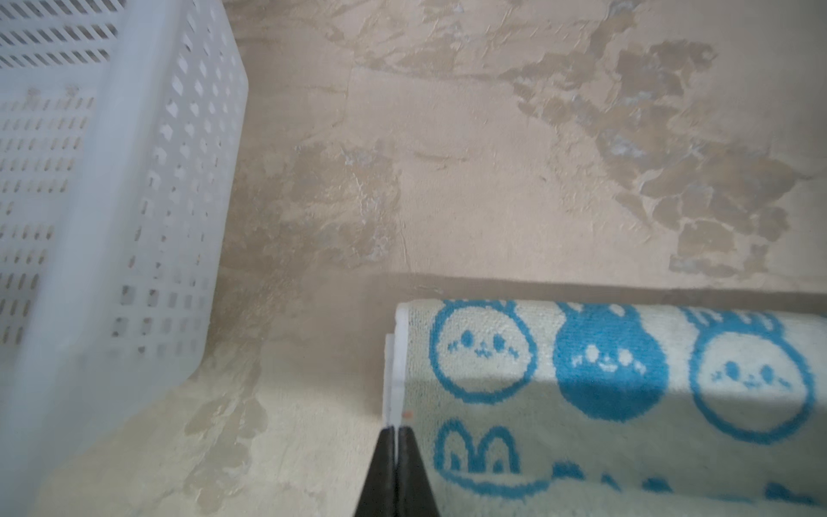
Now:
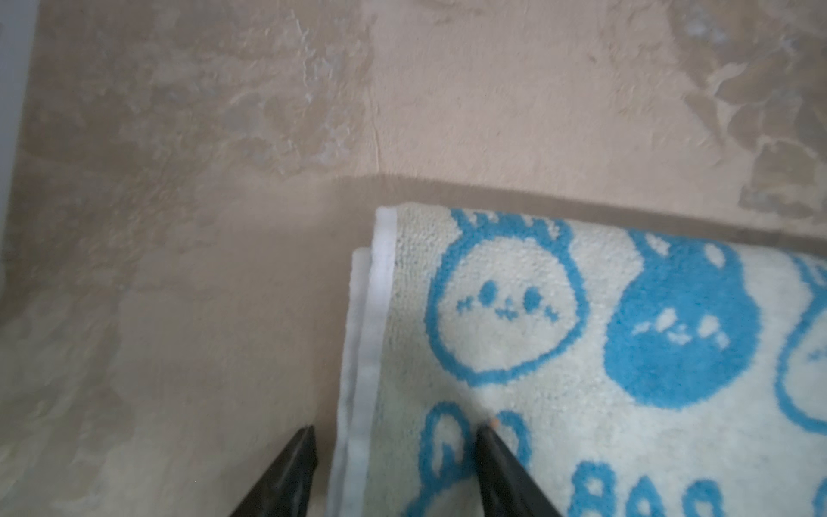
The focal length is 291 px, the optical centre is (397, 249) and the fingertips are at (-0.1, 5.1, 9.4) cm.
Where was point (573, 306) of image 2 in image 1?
[526, 346]
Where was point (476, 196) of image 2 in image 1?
[468, 274]
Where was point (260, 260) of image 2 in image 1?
[337, 320]
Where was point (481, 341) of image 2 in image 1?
[467, 370]
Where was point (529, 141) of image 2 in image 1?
[502, 236]
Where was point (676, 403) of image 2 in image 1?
[619, 416]
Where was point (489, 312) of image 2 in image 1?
[470, 351]
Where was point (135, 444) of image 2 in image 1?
[268, 434]
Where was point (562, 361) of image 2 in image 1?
[529, 387]
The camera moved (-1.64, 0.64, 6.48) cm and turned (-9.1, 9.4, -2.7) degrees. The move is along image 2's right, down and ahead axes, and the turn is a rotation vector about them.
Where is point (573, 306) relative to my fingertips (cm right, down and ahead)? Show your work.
Match in image 1: (526, 346)
Lens distortion: small
Corrected for the turn = (526, 346) rotated by (9.1, -9.4, 2.7) degrees = (465, 297)
Shift in x = 465 - 573 = -108 px
Pixels from centre = 465 - 397 = 68 px
Depth = (focal length · move right - pixels from centre · move ahead) / shift = (291 · (-1.64) - 68 · 6.48) / (-108) = (-477.24 - 440.64) / (-108) = -917.88 / (-108) = 8.5 cm
Right of the camera = (x - centre x) · depth / focal length = (573 - 397) · 8.5 / 291 = 5.1 cm
Down from the camera = (y - centre y) · depth / focal length = (306 - 249) · 8.5 / 291 = 1.7 cm
From the fingertips = (right, down, depth) - fingertips = (5.1, 1.7, 8.5) - (-0.1, 5.1, 9.4) = (5.2, -3.4, -0.9) cm
Between the fingers? no
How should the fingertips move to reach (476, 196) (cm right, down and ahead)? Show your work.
Match in image 1: (468, 274)
Lens distortion: small
Corrected for the turn = (468, 274) rotated by (9.1, -9.4, 2.7) degrees = (419, 230)
Shift in x = 419 - 476 = -57 px
Pixels from centre = 419 - 397 = 22 px
Depth = (focal length · move right - pixels from centre · move ahead) / shift = (291 · (-1.64) - 22 · 6.48) / (-57) = (-477.24 - 142.56) / (-57) = -619.8 / (-57) = 10.9 cm
Right of the camera = (x - centre x) · depth / focal length = (476 - 397) · 10.9 / 291 = 3.0 cm
Down from the camera = (y - centre y) · depth / focal length = (196 - 249) · 10.9 / 291 = -2.0 cm
From the fingertips = (right, down, depth) - fingertips = (3.0, -2.0, 10.9) - (-0.1, 5.1, 9.4) = (3.1, -7.1, 1.5) cm
Between the fingers? no
